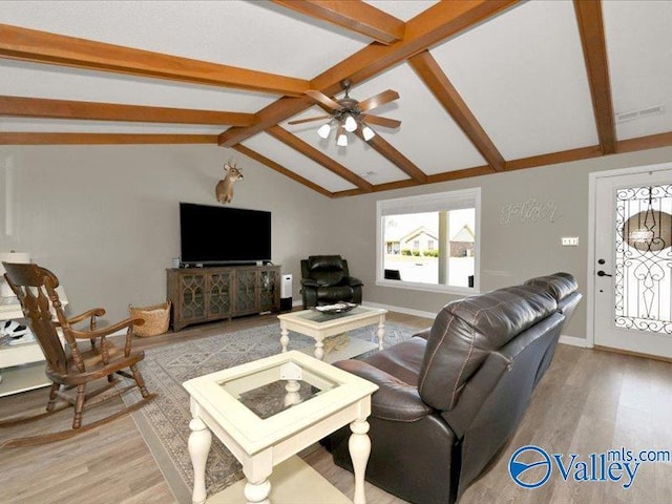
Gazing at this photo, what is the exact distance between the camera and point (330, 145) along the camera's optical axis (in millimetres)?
4727

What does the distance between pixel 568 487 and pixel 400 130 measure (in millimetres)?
3709

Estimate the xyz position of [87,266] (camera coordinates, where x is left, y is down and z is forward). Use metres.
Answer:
(3.21, 0.18, 3.94)

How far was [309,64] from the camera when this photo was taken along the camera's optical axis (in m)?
2.89

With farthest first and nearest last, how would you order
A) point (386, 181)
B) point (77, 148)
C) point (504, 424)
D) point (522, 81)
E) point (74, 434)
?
point (386, 181), point (77, 148), point (522, 81), point (74, 434), point (504, 424)

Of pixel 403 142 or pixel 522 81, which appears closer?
pixel 522 81

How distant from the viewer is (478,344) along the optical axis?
3.72ft

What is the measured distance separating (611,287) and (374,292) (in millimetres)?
3494

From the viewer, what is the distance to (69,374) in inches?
78.1

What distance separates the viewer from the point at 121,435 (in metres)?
1.95

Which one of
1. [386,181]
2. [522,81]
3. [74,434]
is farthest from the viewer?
[386,181]

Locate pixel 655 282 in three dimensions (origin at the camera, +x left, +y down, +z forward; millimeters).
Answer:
(-3481, 337, 3314)

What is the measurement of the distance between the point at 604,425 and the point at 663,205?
2662mm

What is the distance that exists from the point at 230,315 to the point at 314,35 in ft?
12.5

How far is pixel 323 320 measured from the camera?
311 cm

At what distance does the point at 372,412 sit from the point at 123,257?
4.23 meters

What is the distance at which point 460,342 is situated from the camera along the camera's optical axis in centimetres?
115

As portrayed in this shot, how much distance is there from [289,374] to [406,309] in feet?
13.6

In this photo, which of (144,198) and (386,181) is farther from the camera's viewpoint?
(386,181)

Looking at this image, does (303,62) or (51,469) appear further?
(303,62)

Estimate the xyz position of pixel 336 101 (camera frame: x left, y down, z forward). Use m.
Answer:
(0.00, -1.33, 2.69)

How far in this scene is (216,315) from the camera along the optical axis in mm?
4578

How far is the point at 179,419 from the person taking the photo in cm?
210
